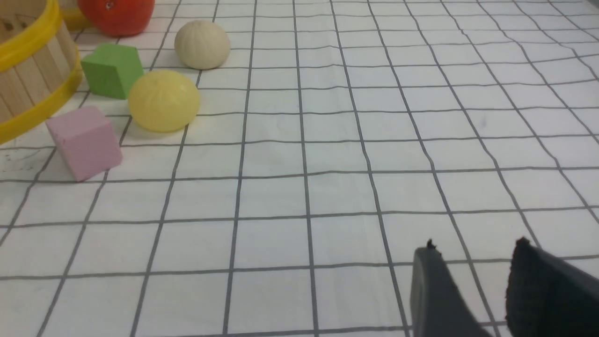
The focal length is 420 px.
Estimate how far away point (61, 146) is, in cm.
28.2
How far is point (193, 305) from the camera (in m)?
0.234
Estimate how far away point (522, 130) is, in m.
0.352
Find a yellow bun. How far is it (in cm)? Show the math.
Pixel: (163, 94)
Opposite edges: (128, 101), (199, 101)
Size in the image = 199 - 128 = 71 px
Real size ≈ 5.3 cm
Depth = focal length * real size / size in the image = 420 * 5.3 / 71 = 31.4 cm
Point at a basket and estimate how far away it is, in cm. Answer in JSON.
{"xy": [40, 67], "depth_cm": 34.2}
